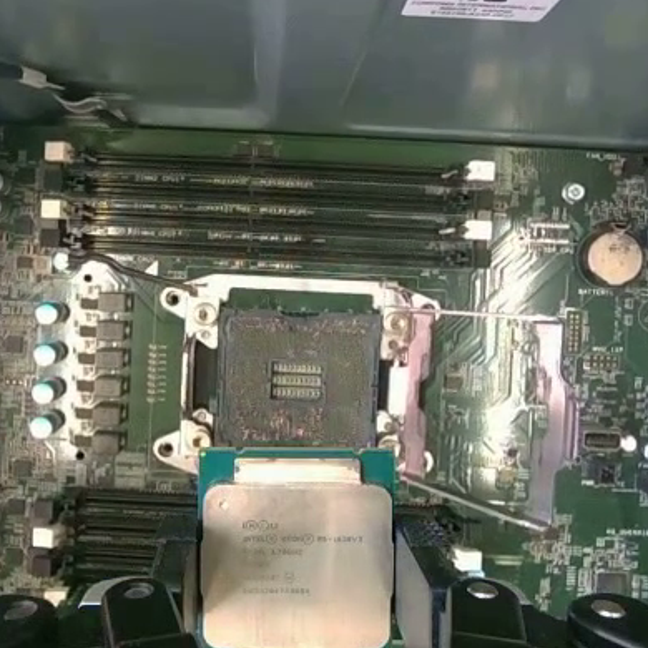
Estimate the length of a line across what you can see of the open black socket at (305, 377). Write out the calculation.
Real span ≈ 5.9 cm
Opposite edges: (216, 375), (377, 380)
Span in pixels = sqrt((377 - 216)^2 + (380 - 375)^2) = 161 px
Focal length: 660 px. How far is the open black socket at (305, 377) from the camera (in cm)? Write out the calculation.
Distance from the camera = focal length * real span / span in pixels = 660 * 5.9 / 161 = 24.2 cm
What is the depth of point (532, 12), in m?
0.138
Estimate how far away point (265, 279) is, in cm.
24.5
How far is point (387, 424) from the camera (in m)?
0.242
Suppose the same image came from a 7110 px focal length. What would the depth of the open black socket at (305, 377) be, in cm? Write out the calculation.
Distance from the camera = focal length * real span / span in pixels = 7110 * 5.9 / 161 = 260.6 cm
